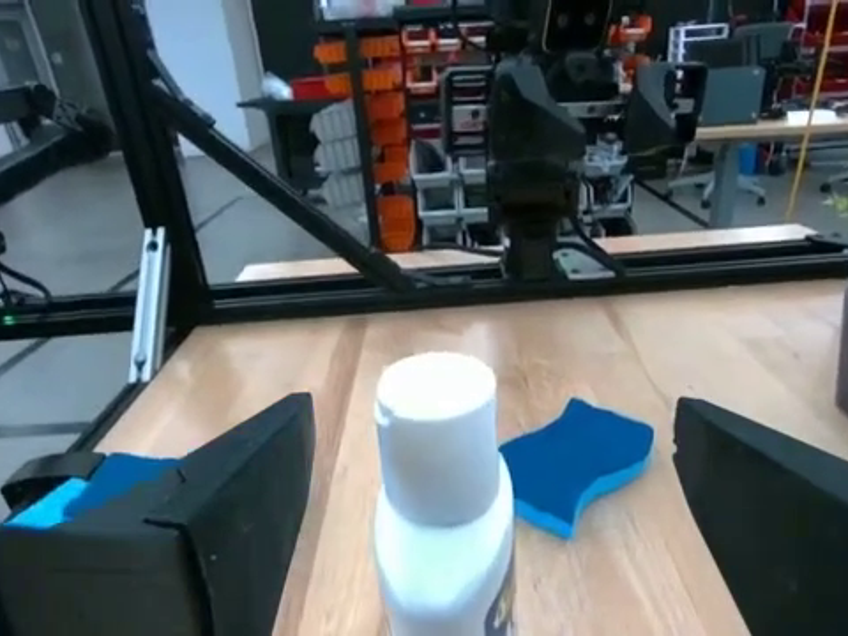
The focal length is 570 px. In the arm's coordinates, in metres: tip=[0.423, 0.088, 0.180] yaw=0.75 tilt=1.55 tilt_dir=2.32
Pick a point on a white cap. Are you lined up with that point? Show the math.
White cap: at (440, 410)
Where the gripper would land if lowered straight down: (509, 553)
Error right in the image ≈ -0.011 m
Error up in the image ≈ 0.003 m
Image right, in the arm's axes = (cos(yaw), sin(yaw)) = (cos(0.75), sin(0.75)) = (0.732, 0.682)
Image up, in the arm's axes = (-sin(yaw), cos(yaw)) = (-0.682, 0.732)
Move = error right × image right + error up × image up = -0.011 × (0.732, 0.682) + 0.003 × (-0.682, 0.732) = (-0.010, -0.005) m
New position = tip + move = (0.423, 0.088) + (-0.010, -0.005) = (0.413, 0.083) m
Length of the move = √((-0.010)² + (-0.005)²) = 0.011 m
Lined up (within 0.02 m)? 0.011 < 0.02, so yes
